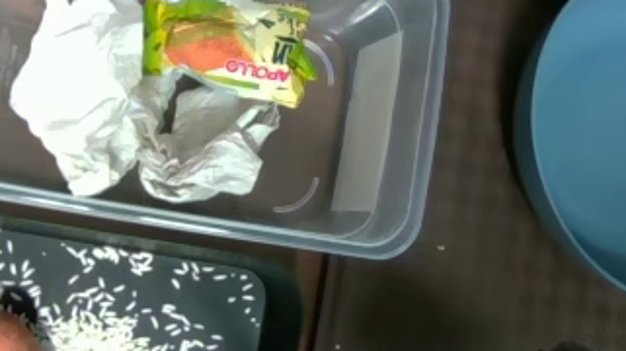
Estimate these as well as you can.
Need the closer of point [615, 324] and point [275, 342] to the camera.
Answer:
point [275, 342]
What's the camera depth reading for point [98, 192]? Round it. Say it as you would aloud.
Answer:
thirty-one centimetres
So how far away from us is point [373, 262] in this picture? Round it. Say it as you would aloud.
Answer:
thirty-seven centimetres
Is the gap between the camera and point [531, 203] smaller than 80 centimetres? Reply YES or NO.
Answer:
YES
